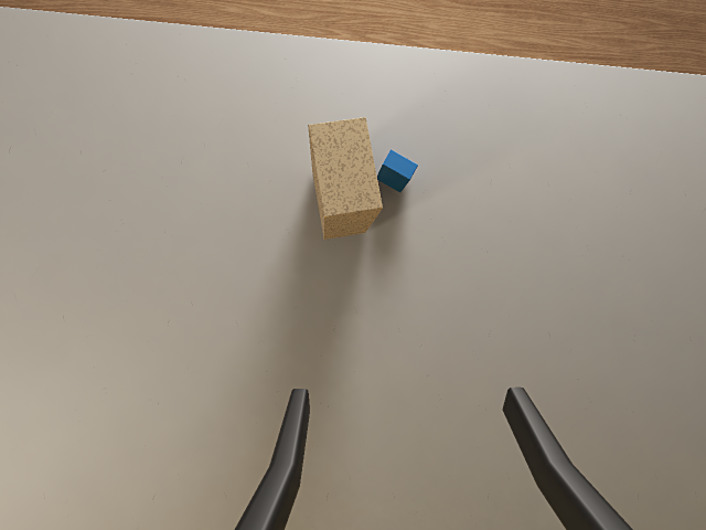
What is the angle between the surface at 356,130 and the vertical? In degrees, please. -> 90
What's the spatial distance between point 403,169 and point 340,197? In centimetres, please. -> 12.1
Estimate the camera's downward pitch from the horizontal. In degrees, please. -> 84
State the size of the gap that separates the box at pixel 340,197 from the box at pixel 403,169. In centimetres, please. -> 2.5
